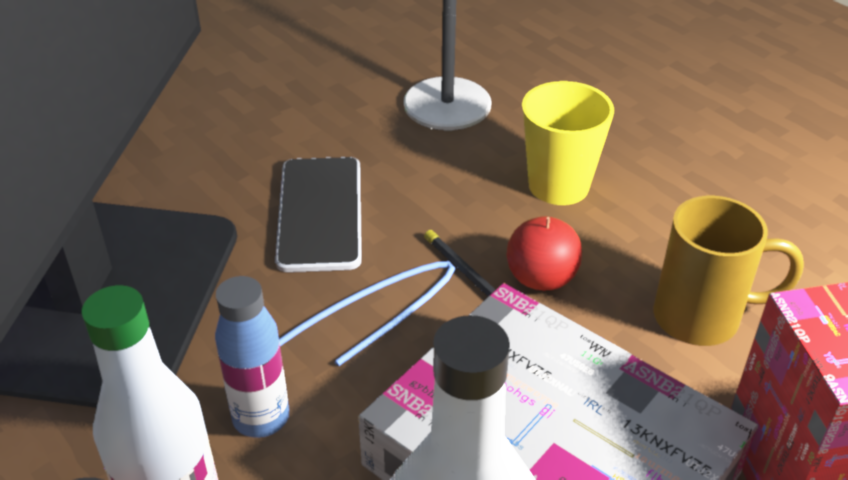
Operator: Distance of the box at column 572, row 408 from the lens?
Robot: Maybe 26.3 in.
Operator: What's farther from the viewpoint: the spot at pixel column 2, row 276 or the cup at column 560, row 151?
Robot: The cup at column 560, row 151 is the more distant one.
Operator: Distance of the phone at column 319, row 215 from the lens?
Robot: It's about 35.1 in away.
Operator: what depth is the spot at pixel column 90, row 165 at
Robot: About 29.8 in.
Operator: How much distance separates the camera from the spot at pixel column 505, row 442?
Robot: I'd say 17.0 in.
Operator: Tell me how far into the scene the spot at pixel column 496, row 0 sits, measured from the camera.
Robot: Around 47.3 in.
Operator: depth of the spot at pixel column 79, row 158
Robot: 29.0 in, roughly.
